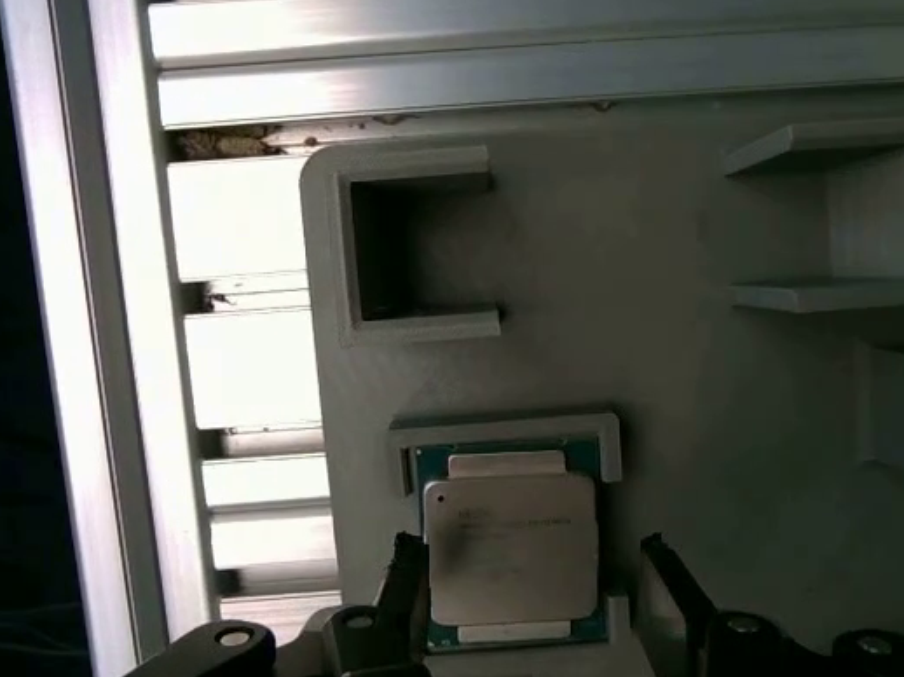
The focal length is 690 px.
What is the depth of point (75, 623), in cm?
105.9
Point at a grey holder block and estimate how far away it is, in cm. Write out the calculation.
Pixel: (882, 208)
Opposite edges: (834, 123), (845, 308)
Size in pixels = sqrt((845 - 834)^2 + (308 - 123)^2) = 185 px
True size: about 3.7 cm
Distance from the camera = focal length * true size / size in pixels = 690 * 3.7 / 185 = 13.8 cm
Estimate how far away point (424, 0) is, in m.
0.175
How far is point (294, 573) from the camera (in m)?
0.191
